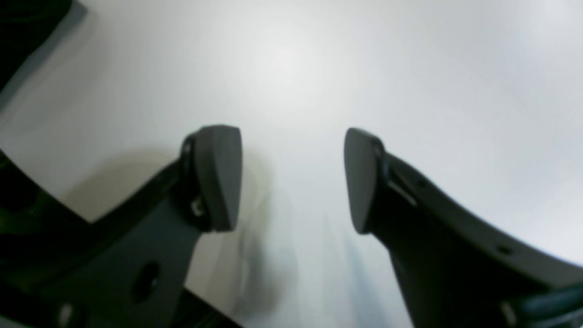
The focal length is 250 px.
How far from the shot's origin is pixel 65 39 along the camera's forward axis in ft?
0.608

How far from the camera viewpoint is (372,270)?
14.0 centimetres

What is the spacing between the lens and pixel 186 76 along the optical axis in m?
0.175

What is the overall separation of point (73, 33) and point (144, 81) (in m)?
0.076

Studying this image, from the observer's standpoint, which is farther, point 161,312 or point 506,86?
point 506,86

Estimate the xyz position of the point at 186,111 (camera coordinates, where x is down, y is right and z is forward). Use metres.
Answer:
(-0.036, -0.071, 0.168)

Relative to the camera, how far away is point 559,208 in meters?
0.147

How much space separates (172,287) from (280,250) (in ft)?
0.253

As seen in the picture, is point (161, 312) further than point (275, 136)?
No

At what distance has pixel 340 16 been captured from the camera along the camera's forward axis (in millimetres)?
187

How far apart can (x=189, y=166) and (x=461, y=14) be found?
0.739ft

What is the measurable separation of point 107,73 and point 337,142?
0.170 meters

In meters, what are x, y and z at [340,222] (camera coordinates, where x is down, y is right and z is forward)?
(0.034, 0.028, 0.147)

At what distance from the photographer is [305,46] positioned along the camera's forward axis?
0.592 feet

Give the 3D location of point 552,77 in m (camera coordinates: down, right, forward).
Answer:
(-0.061, 0.183, 0.172)

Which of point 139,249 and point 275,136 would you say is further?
point 275,136

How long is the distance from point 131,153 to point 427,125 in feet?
0.633

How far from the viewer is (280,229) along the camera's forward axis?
0.146m

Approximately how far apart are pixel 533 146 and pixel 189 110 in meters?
0.226

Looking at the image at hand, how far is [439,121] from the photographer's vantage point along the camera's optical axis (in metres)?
0.164

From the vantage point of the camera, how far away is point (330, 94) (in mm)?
170
